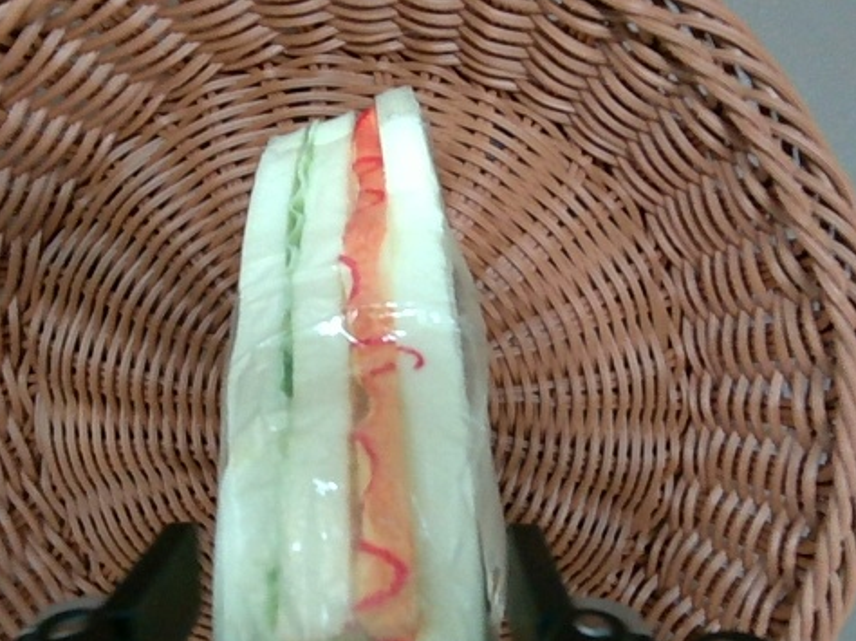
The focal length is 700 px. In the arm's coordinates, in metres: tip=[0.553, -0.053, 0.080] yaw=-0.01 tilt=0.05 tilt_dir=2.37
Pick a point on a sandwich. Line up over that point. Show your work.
Sandwich: pixel (354, 407)
Going straight down, the gripper lands at: (357, 549)
Gap right in the picture ≈ 0.004 m
Gap up in the picture ≈ 0.040 m
Picture right, in the arm's axes = (cos(yaw), sin(yaw)) = (cos(-0.01), sin(-0.01)) = (1.000, -0.010)
Picture up, in the arm's axes = (-sin(yaw), cos(yaw)) = (0.010, 1.000)
Move = gap right · picture right + gap up · picture up = 0.004 · (1.000, -0.010) + 0.040 · (0.010, 1.000) = (0.004, 0.040) m
Goal = tip + move = (0.553, -0.053) + (0.004, 0.040) = (0.557, -0.013) m
Distance to move = √(0.004² + 0.040²) = 0.040 m
Lined up before moving (within 0.02 m)? 0.040 ≥ 0.02, so no
